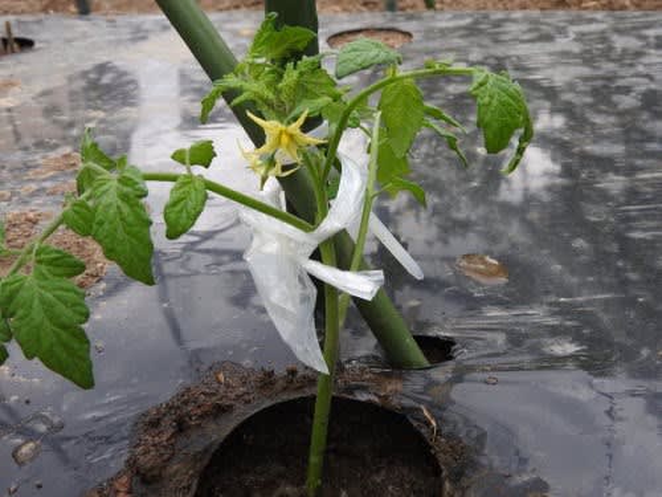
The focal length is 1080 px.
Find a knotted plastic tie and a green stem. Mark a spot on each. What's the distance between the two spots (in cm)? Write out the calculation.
Knotted plastic tie: pixel (295, 264), depth ~ 52.6 cm
Green stem: pixel (364, 215), depth ~ 51.0 cm
Offset across the image ~ 4.0 cm
Depth offset = 52.6 - 51.0 = 1.6 cm
Straight-line distance = sqrt(offset across the image**2 + depth offset**2) = sqrt(4.0**2 + 1.6**2) = 4.3 cm
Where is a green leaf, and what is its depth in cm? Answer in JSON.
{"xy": [123, 223], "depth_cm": 41.9}
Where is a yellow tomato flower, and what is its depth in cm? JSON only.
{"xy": [283, 137], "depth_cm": 43.9}
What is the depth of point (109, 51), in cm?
132.1
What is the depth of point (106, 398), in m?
0.65
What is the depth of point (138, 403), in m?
0.65
